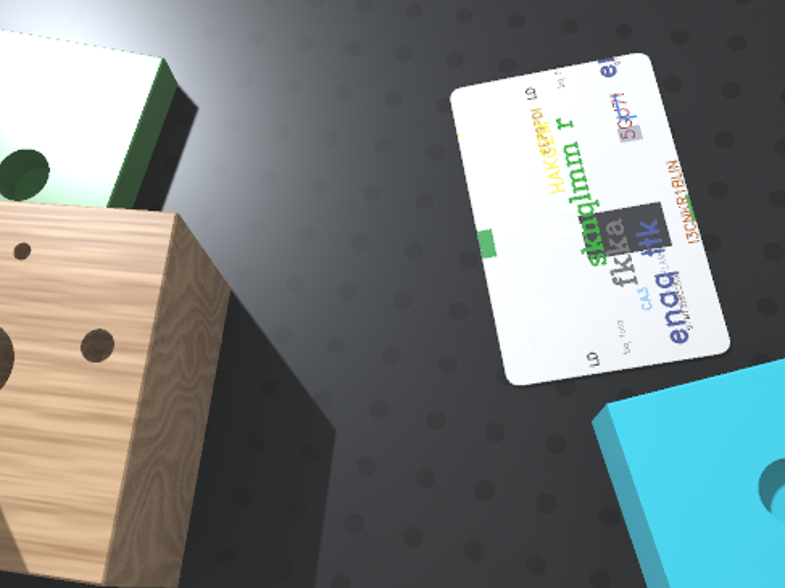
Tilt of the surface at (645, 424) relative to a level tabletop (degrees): 0 degrees
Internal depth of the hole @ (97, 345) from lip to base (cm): 1 centimeter
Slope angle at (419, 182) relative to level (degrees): 0 degrees
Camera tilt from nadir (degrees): 20 degrees
